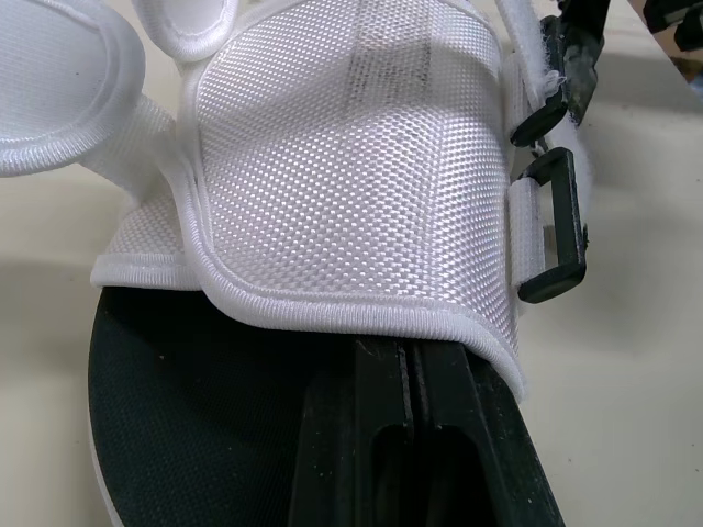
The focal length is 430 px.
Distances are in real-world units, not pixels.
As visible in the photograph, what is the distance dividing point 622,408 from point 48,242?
174 millimetres

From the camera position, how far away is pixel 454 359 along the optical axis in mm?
64

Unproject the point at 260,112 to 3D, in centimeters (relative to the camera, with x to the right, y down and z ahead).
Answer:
(-2.1, -3.5, 10.0)

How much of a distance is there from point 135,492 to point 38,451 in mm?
30

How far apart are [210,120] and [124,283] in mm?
45

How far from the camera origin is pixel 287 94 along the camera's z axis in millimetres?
100

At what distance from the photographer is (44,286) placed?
0.404ft

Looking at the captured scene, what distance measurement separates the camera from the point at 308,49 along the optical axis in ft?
0.343

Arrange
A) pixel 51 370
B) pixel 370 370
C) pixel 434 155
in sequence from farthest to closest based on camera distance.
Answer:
pixel 51 370 > pixel 434 155 > pixel 370 370

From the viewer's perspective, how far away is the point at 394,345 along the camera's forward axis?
65 mm

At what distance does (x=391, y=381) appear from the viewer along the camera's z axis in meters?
0.061

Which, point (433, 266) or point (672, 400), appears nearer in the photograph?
point (433, 266)

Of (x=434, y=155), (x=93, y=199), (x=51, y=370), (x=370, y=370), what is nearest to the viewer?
(x=370, y=370)

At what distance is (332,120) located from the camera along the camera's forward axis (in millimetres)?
91

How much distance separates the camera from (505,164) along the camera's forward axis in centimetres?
10.4

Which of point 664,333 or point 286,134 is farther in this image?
point 664,333

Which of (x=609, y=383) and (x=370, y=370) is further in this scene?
(x=609, y=383)

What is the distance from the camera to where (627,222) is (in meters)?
0.163

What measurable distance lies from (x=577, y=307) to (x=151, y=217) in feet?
0.417

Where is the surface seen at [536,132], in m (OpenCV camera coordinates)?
(0.044, -0.032, 0.103)

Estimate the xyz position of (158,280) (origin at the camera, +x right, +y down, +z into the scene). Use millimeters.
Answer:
(-45, 4, 101)

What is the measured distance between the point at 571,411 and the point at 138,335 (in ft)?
0.373
